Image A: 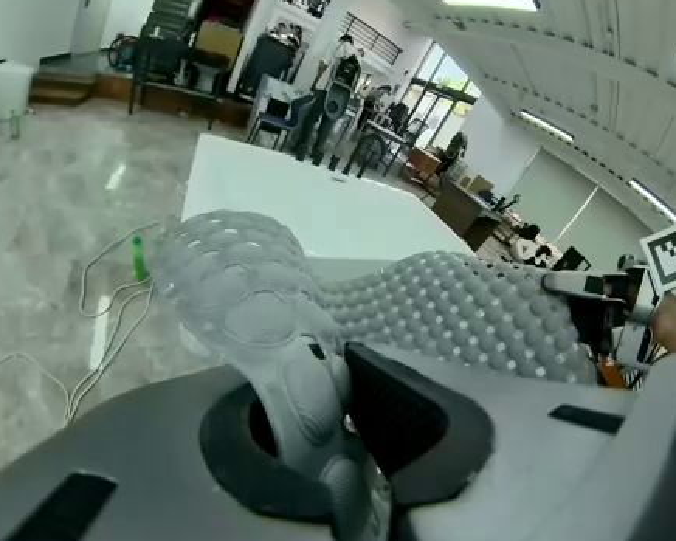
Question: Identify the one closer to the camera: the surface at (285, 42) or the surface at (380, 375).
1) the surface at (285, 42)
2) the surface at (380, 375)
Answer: 2) the surface at (380, 375)

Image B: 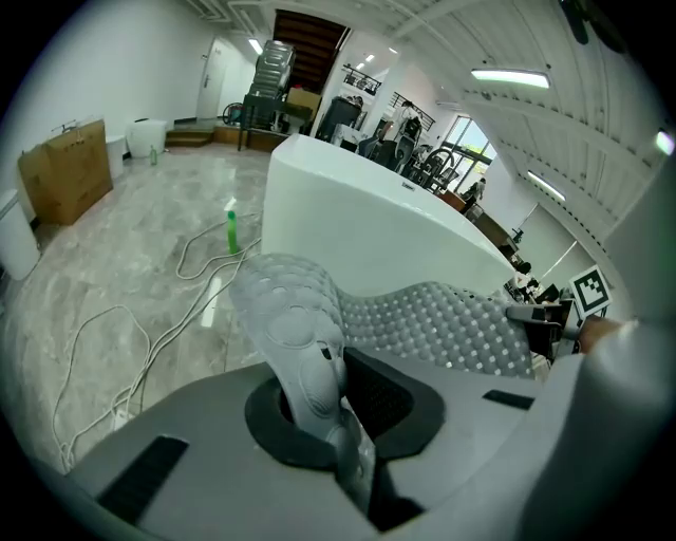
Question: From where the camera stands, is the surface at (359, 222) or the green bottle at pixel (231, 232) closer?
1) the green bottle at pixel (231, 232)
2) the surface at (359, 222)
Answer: 2) the surface at (359, 222)

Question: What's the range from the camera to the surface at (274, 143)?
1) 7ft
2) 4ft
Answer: 1) 7ft

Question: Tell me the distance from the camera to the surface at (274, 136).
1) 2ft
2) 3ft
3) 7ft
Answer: 3) 7ft

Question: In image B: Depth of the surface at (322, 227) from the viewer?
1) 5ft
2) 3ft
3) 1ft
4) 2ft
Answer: 3) 1ft

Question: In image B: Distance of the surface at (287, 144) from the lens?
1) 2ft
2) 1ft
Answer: 2) 1ft

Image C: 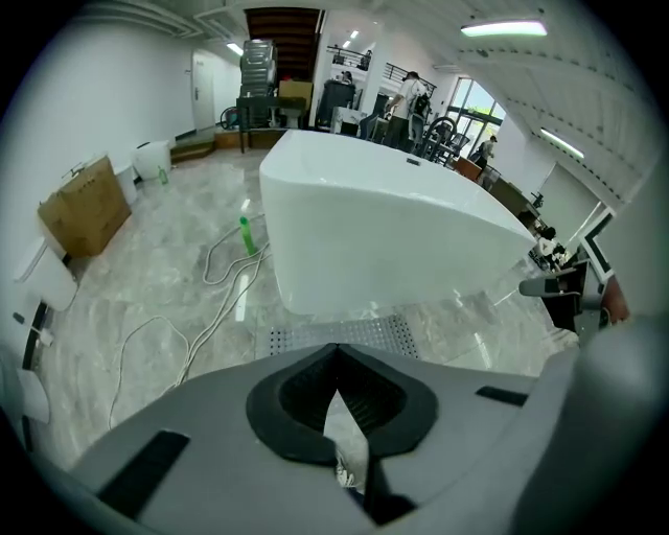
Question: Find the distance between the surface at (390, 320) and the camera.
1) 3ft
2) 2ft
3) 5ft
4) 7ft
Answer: 2) 2ft

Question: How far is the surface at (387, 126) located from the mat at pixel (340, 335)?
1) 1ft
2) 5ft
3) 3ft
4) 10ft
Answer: 4) 10ft

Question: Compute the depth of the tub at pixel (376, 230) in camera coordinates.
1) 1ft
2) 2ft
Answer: 1) 1ft

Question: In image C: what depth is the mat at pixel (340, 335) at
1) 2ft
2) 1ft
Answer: 1) 2ft

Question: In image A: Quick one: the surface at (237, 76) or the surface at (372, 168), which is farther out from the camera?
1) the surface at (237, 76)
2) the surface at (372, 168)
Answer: 2) the surface at (372, 168)

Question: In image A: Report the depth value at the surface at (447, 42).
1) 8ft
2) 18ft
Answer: 1) 8ft

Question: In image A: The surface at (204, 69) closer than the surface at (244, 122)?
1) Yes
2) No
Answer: 1) Yes

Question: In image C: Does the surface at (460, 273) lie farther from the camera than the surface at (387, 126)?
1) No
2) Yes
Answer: 1) No

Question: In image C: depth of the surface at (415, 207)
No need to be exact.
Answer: 1ft.

